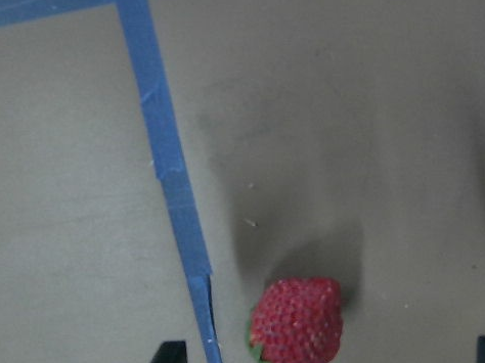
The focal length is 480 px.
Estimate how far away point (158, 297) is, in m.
0.18
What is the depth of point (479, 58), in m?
0.15
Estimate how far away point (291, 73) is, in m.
0.15
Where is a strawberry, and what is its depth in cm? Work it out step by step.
Location: (295, 327)
Edges: (249, 329), (342, 325)
Size in pixels = √((342 - 249)² + (329 - 325)²) = 93 px
Actual size ≈ 3.1 cm
Depth = focal length · actual size / size in pixels = 480 · 3.1 / 93 = 16.0 cm
